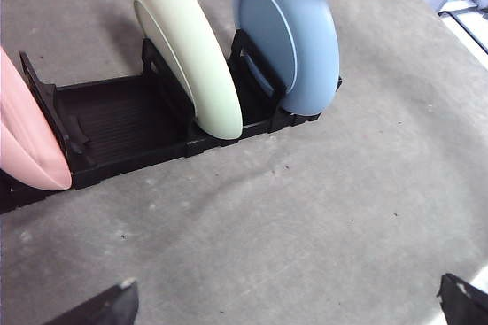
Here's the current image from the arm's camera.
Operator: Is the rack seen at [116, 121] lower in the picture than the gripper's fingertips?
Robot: no
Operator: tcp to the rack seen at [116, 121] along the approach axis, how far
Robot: approx. 34.3 centimeters
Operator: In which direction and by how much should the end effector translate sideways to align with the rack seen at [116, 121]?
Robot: left 19.4 centimeters
